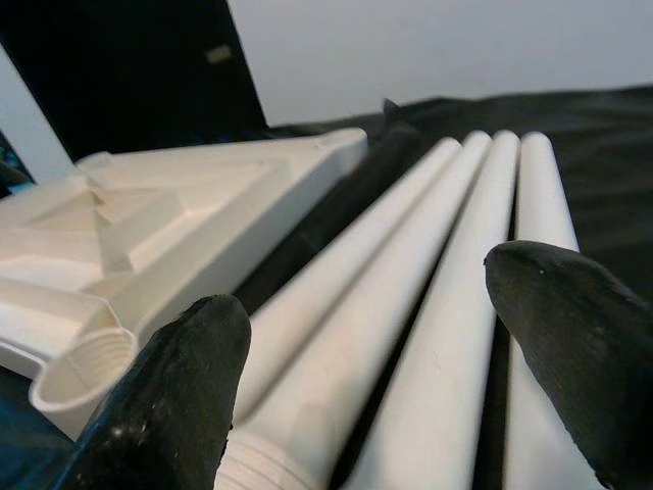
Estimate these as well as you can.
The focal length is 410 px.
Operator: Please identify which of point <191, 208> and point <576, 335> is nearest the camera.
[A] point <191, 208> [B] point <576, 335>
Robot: [B] point <576, 335>
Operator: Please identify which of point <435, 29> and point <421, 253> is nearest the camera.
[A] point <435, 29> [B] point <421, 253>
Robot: [B] point <421, 253>
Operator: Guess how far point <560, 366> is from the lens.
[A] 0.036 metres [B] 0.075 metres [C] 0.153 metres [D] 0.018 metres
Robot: [B] 0.075 metres
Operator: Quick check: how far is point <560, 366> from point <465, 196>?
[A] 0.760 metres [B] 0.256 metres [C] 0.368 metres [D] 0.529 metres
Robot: [B] 0.256 metres
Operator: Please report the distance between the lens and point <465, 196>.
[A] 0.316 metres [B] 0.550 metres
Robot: [A] 0.316 metres
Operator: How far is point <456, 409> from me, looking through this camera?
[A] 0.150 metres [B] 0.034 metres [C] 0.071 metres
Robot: [A] 0.150 metres
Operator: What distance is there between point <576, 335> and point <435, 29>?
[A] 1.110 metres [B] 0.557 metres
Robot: [B] 0.557 metres
